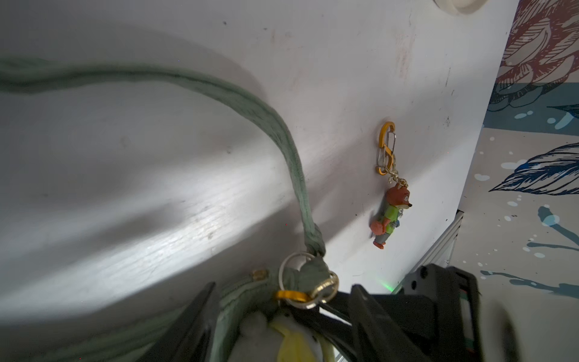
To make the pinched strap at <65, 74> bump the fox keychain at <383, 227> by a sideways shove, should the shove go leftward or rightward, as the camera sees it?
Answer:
rightward
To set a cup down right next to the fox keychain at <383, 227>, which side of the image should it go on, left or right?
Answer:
right
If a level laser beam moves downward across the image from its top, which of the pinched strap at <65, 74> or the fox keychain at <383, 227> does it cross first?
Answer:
the pinched strap
